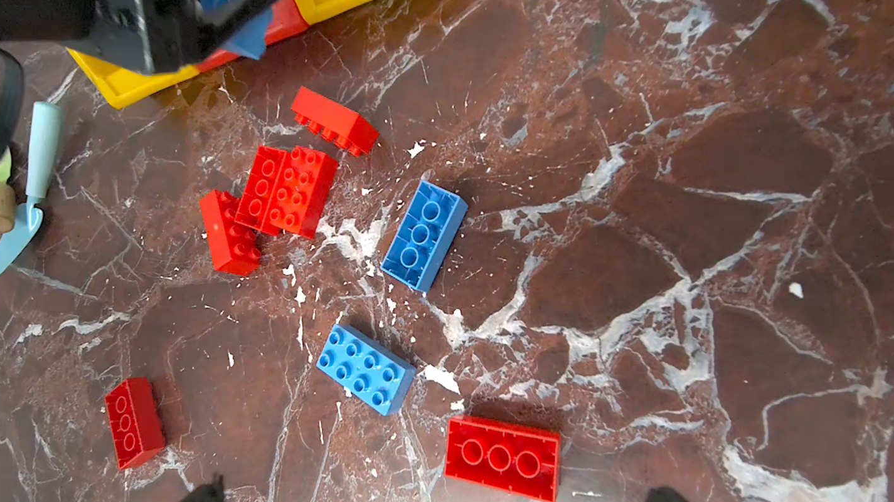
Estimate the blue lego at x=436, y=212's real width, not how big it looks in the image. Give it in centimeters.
3.8 centimeters or so.
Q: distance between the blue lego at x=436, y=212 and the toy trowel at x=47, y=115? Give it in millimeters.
Close to 497 millimeters.
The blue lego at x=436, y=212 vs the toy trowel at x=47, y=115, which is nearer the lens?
The nearer one is the blue lego.
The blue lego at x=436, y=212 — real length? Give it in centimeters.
6.6 centimeters or so.
